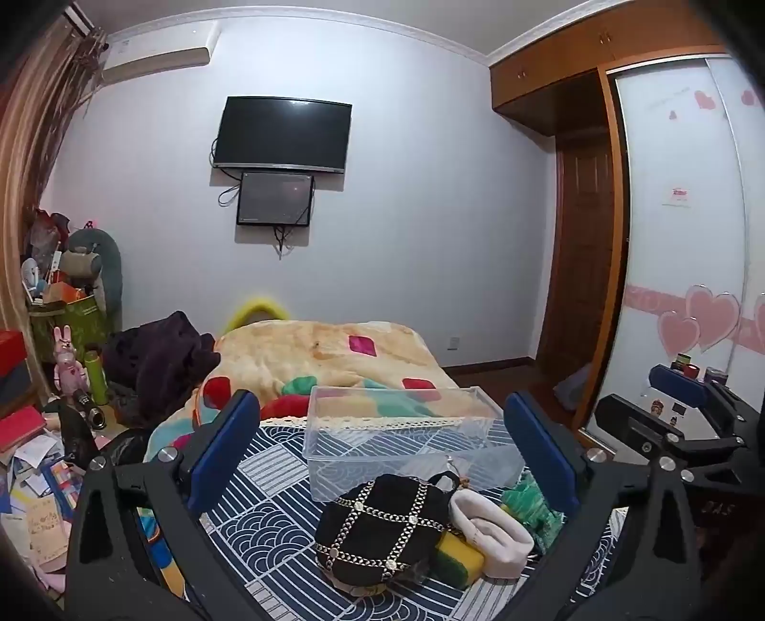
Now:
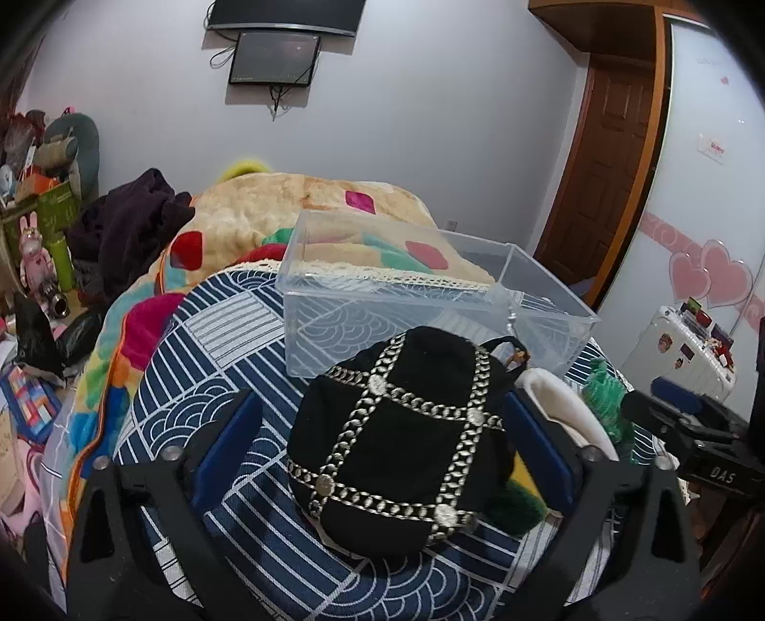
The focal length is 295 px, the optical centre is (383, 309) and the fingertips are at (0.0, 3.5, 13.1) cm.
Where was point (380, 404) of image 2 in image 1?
[360, 515]
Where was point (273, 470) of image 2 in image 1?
[306, 552]
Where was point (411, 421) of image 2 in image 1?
[377, 522]
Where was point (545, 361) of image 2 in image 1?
[500, 474]
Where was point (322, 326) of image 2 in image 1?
[333, 468]
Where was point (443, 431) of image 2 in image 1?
[395, 527]
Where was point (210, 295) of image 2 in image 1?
[252, 446]
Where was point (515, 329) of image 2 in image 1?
[458, 462]
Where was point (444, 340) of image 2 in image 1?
[398, 481]
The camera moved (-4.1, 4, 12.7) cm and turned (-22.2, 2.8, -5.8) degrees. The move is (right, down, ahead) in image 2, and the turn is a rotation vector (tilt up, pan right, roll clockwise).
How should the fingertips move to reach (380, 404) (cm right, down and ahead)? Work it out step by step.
In image 1: (360, 515)
Lens distortion: too large to triangulate
Depth ≈ 11.8 cm
Right of the camera ≈ -0.1 cm
Down from the camera ≈ 4.0 cm
From the fingertips = (right, down, depth) − fingertips = (-0.1, 4.0, 11.8) − (0.0, 3.5, 13.1) = (-0.1, 0.5, -1.3) cm
Is that point where the fingertips would close? yes
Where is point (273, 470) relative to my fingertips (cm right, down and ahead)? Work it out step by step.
In image 1: (306, 552)
Lens distortion: too large to triangulate
Depth ≈ 13.6 cm
Right of the camera ≈ -6.1 cm
Down from the camera ≈ 8.9 cm
From the fingertips = (right, down, depth) − fingertips = (-6.1, 8.9, 13.6) − (0.0, 3.5, 13.1) = (-6.1, 5.4, 0.5) cm
Is that point where the fingertips would close? no
